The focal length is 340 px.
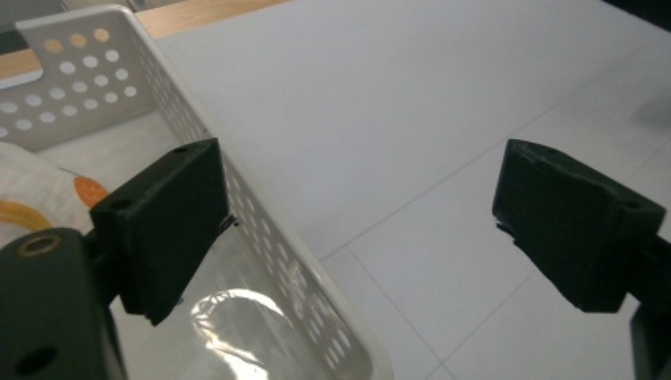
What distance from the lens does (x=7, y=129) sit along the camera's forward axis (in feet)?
0.789

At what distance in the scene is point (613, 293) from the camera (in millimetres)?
71

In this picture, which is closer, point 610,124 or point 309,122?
point 309,122

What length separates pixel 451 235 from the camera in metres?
0.249

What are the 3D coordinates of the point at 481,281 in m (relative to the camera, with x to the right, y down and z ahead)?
(0.098, 0.061, 0.230)

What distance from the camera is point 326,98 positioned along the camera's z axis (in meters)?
0.323

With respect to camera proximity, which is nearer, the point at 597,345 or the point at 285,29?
the point at 597,345

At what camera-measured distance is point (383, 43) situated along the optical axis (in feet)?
1.259

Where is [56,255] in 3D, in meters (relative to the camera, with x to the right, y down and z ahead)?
(-0.050, 0.012, 0.060)

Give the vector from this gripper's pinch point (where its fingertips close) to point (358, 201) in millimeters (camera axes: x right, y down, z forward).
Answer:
(7, 7, 147)

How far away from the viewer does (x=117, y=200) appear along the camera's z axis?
68mm

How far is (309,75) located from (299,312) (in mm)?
241

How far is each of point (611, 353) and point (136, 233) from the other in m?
0.270

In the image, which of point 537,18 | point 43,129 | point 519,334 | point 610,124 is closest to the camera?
point 519,334

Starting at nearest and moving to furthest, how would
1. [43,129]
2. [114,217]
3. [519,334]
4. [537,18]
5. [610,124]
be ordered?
[114,217] → [519,334] → [43,129] → [610,124] → [537,18]

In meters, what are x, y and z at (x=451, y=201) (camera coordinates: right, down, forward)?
(0.090, 0.009, 0.266)

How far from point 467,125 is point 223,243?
9.23 inches

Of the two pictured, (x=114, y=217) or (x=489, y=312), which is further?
(x=489, y=312)

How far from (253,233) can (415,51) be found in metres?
0.291

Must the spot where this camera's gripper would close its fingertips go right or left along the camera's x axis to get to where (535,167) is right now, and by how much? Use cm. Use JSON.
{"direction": "right", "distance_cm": 3.9}

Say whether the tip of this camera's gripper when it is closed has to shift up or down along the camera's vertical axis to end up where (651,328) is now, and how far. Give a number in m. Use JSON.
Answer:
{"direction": "down", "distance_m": 0.022}

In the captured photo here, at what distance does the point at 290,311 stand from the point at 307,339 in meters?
0.019

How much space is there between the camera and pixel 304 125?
0.986 ft

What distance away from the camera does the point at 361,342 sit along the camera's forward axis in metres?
0.122

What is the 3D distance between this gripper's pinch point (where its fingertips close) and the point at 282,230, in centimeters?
4.9

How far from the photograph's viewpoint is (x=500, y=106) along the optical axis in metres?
0.335

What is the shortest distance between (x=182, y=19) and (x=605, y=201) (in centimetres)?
46.9
